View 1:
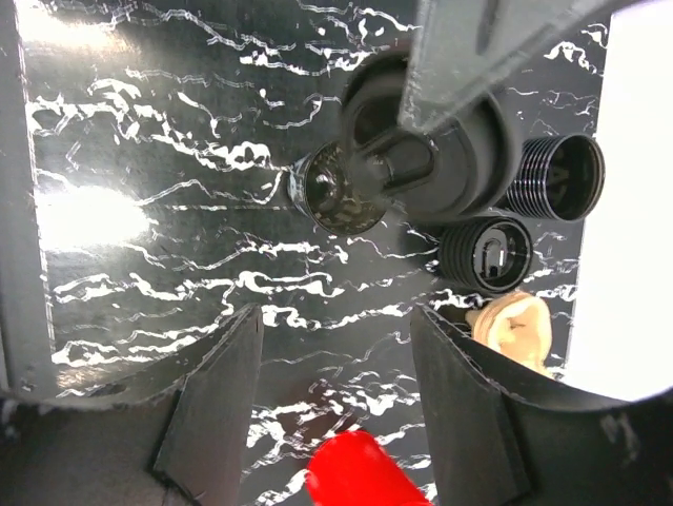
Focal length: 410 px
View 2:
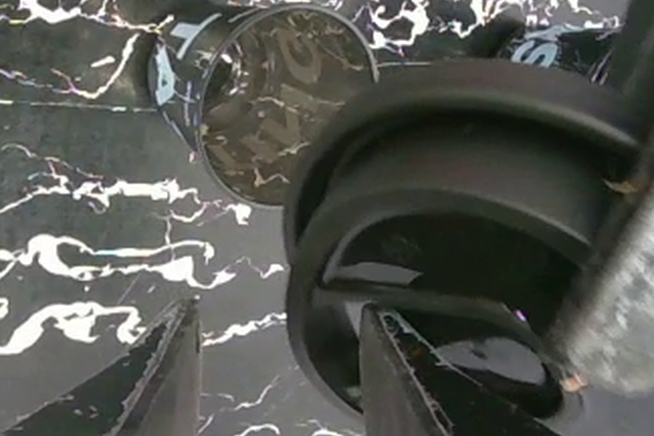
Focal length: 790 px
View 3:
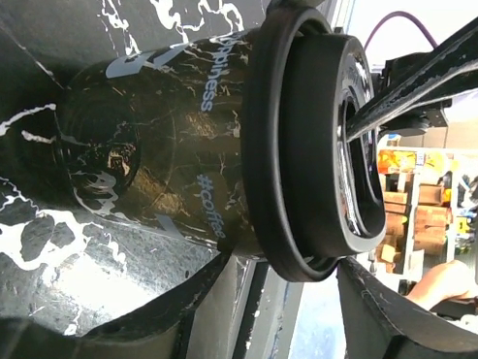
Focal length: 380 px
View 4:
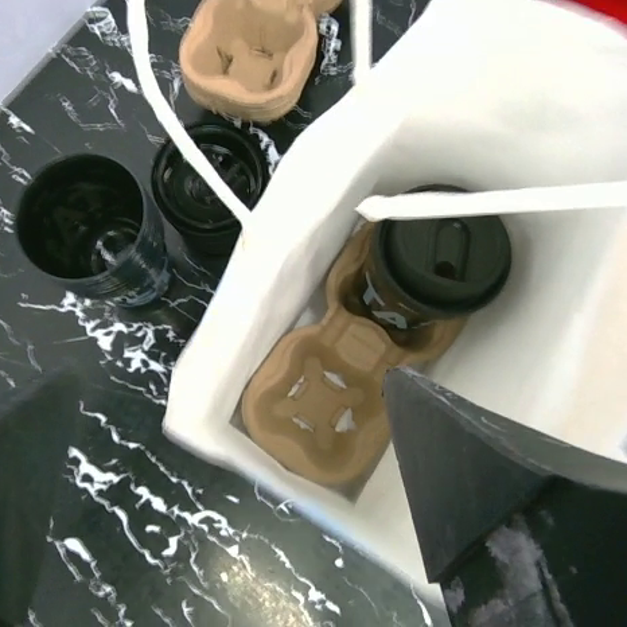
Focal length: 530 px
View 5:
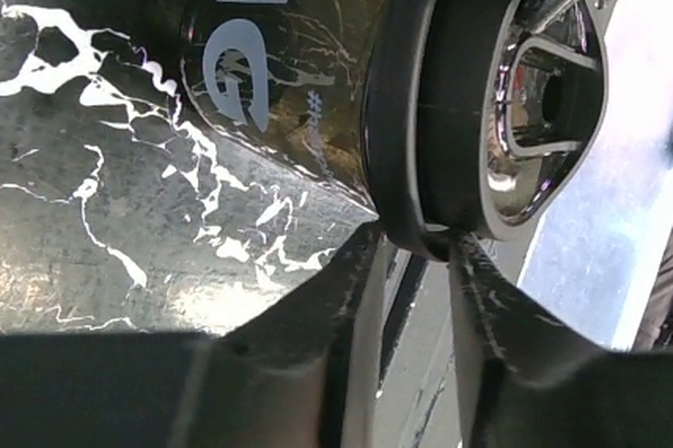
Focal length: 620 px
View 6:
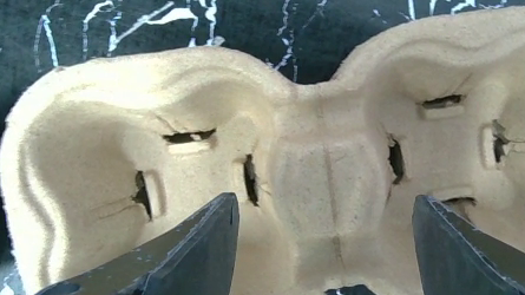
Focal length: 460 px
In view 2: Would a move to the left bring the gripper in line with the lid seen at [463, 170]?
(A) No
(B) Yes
A
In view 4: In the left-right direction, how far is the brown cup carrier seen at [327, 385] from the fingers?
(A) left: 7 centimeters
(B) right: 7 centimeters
B
